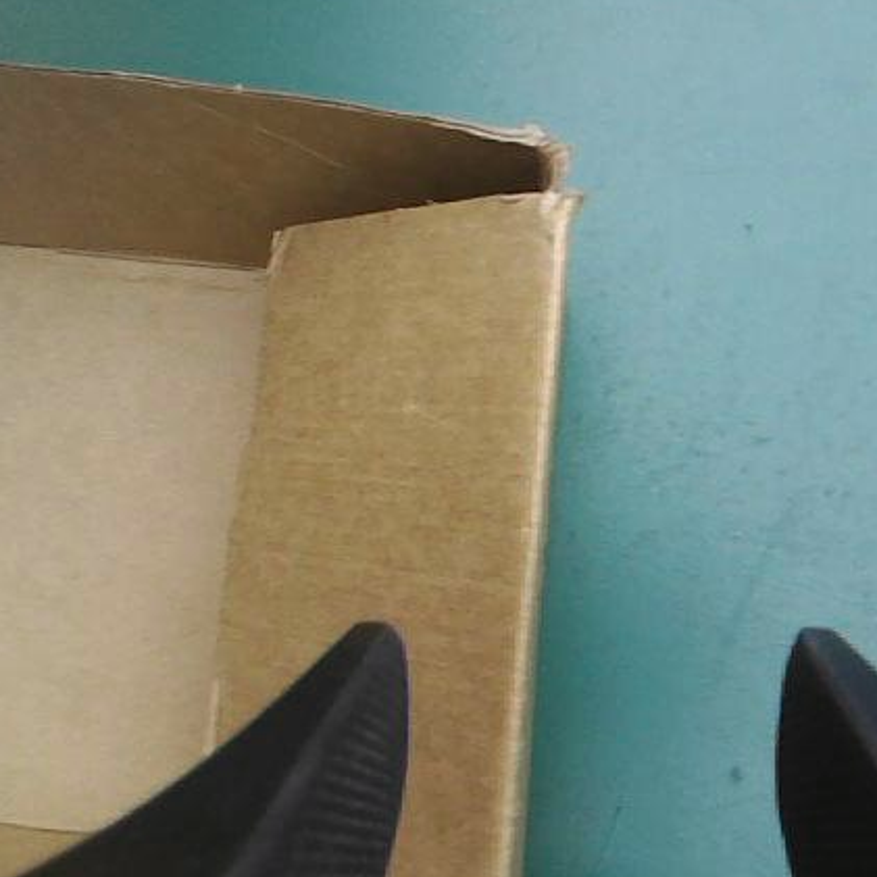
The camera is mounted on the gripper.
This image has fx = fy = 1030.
What's the approach-axis offset to the box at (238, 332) from the fingertips?
[a] 2.060 m
[b] 0.458 m
[c] 0.216 m
[d] 0.971 m
Answer: c
Give me the side offset to the box, measured from the fingertips.
[a] right 0.111 m
[b] left 0.111 m
Answer: b
